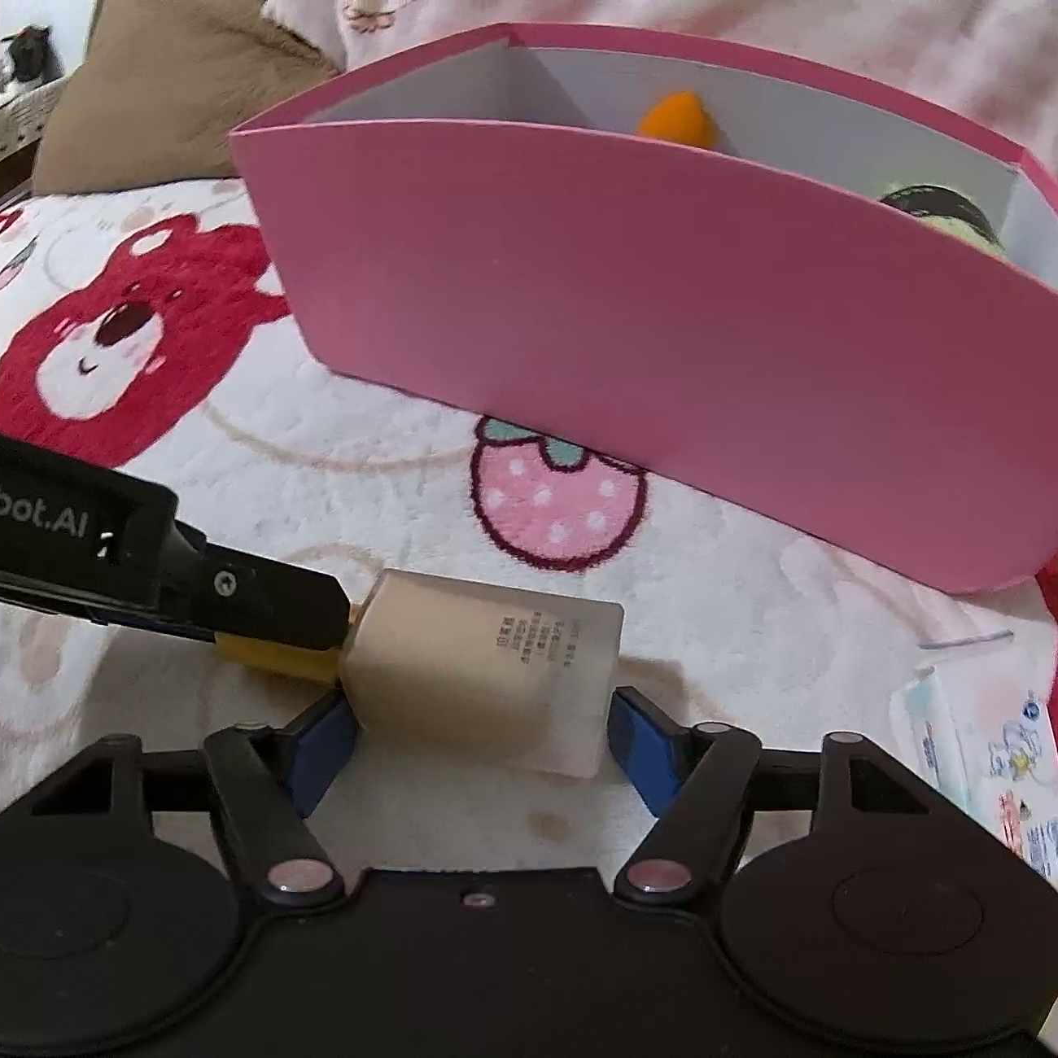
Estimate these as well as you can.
If the orange sponge drifted to the right in the image and the beige bottle at pixel (487,676) didn't move, would the two get closer horizontally?
Answer:
No.
From which side of the photo should a sideways-moving cover start so that the beige bottle at pixel (487,676) stays visible longer than the orange sponge, right or left?
Answer:
Right.
If an ultrasonic sensor beside the lens pinged both, which echo would return first: the orange sponge or the beige bottle at pixel (487,676)?
Answer:
The beige bottle.
